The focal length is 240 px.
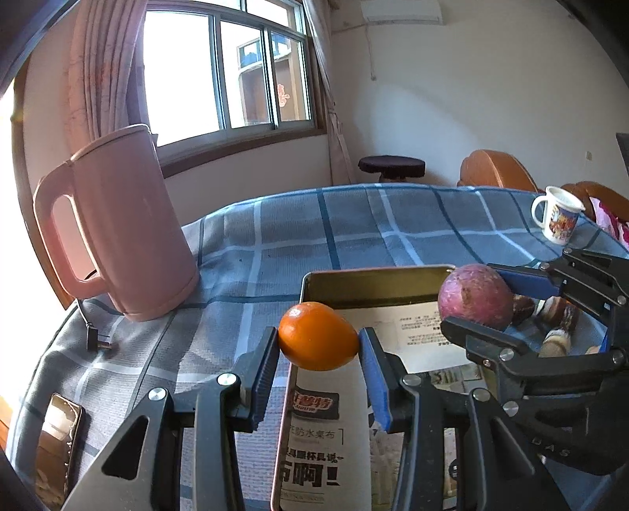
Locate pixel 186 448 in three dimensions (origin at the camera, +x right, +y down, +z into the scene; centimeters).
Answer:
(-9.5, 13.1, 12.2)

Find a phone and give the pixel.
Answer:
[59, 444]

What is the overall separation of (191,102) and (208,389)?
1.44 m

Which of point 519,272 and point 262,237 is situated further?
point 262,237

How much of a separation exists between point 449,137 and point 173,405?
267.1cm

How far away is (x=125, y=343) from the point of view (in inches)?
8.36

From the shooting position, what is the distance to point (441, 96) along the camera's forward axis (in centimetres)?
166.5

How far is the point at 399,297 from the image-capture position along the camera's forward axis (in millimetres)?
235

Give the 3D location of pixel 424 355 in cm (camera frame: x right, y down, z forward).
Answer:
(9.2, 7.2, 18.2)

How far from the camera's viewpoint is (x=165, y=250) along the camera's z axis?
0.25 meters

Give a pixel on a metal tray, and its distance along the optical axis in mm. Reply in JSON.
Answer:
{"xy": [374, 281], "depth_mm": 224}

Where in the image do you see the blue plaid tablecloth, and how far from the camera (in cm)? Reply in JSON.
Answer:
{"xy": [354, 224], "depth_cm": 35.4}

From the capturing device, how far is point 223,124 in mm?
1154

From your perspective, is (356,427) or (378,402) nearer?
(378,402)

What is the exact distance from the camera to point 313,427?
0.14 m

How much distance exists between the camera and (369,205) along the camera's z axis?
1.222ft

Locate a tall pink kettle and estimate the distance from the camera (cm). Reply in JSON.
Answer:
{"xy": [126, 228], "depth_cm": 20.5}

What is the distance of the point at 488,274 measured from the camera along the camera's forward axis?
0.11m

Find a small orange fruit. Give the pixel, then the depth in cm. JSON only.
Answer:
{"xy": [317, 336], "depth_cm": 10.5}

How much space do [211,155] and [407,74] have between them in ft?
6.78

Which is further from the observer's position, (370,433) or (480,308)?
(370,433)

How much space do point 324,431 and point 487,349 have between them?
0.11 m
